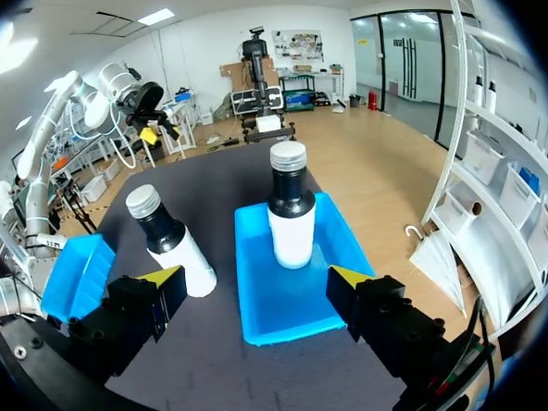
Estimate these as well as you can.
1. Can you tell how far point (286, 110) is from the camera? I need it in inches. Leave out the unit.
137.5
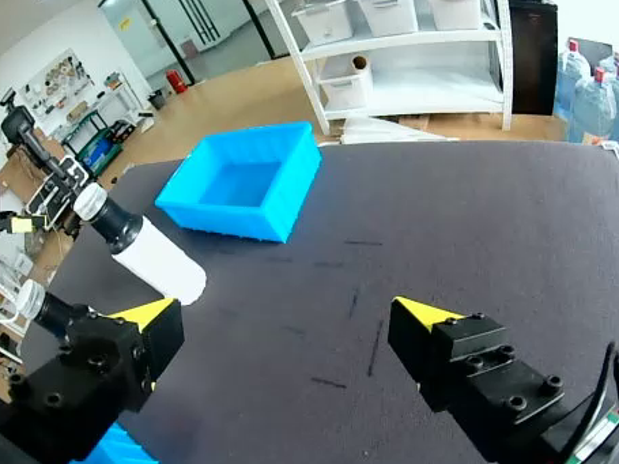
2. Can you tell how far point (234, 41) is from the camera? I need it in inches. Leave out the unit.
120.6
